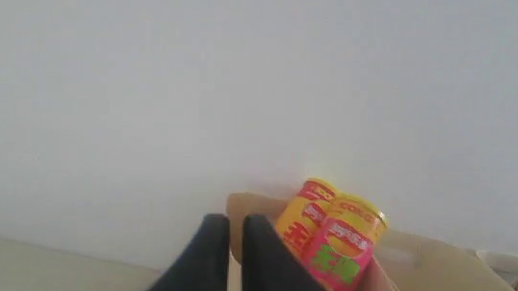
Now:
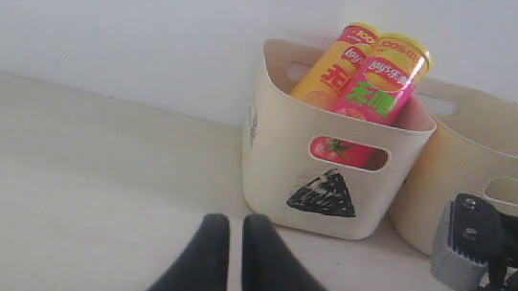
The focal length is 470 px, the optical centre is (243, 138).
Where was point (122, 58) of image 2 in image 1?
[83, 213]
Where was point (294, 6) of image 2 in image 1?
[256, 162]
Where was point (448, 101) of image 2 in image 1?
[410, 251]
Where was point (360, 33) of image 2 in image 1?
[318, 190]
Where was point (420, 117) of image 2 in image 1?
[381, 285]
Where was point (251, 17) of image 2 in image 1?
[214, 173]
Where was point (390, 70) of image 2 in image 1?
[350, 234]
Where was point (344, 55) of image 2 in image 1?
[304, 213]
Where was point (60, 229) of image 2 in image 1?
out of view
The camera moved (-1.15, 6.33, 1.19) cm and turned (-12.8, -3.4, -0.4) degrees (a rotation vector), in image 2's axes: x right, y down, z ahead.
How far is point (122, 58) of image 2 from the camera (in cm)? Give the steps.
Match in image 1: (83, 213)
Lens distortion: small
With the camera's turn undone = (83, 213) rotated by (12.8, 3.4, 0.4) degrees = (115, 106)
Disparity in y = 106 − 58 = 48 px
Pixels from centre = 106 − 138 = -32 px
Depth = (focal length × move down − pixels from centre × move ahead) / disparity = (470 × 6.33 − (-32) × 1.19) / 48 = (2975.1 − (-38.08)) / 48 = 3013.18 / 48 = 62.8 cm
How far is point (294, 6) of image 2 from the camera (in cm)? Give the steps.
Match in image 1: (256, 162)
Lens distortion: small
With the camera's turn undone = (256, 162) rotated by (12.8, 3.4, 0.4) degrees = (285, 56)
Disparity in y = 56 − 6 = 50 px
Pixels from centre = 56 − 138 = -82 px
Depth = (focal length × move down − pixels from centre × move ahead) / disparity = (470 × 6.33 − (-82) × 1.19) / 50 = (2975.1 − (-97.58)) / 50 = 3072.68 / 50 = 61.5 cm
